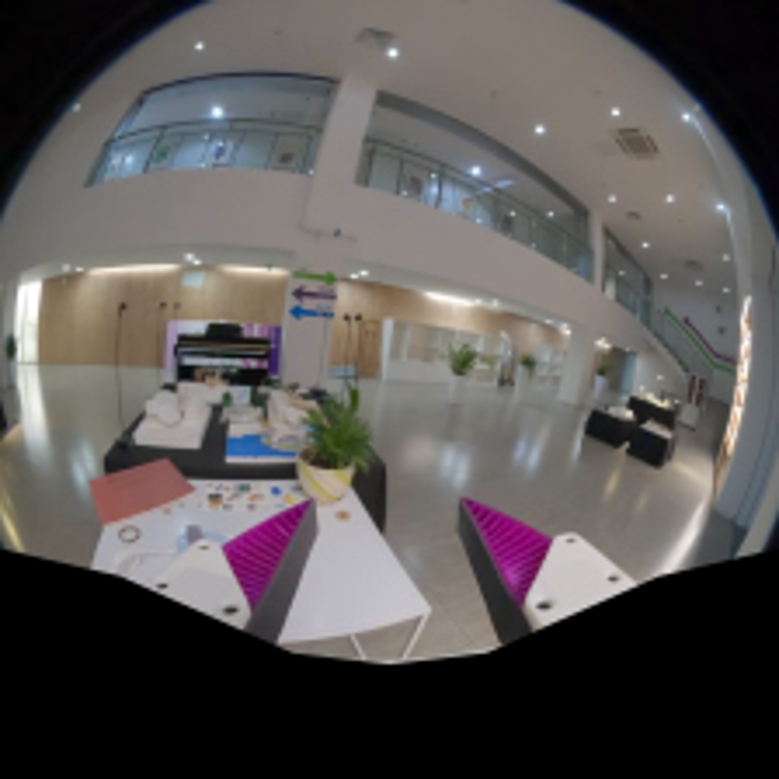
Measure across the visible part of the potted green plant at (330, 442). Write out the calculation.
Real size ~ 26.1 cm
Edges: (319, 408), (346, 491)
Apparent size = sqrt((346 - 319)**2 + (491 - 408)**2) = 87 px
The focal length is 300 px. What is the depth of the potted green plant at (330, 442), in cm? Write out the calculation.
Depth = focal length * real size / apparent size = 300 * 26.1 / 87 = 90.0 cm
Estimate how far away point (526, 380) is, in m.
6.587
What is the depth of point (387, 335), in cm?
639.3
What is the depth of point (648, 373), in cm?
763.9
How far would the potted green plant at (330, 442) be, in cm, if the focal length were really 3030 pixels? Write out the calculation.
Depth = focal length * real size / apparent size = 3030 * 26.1 / 87 = 909.0 cm
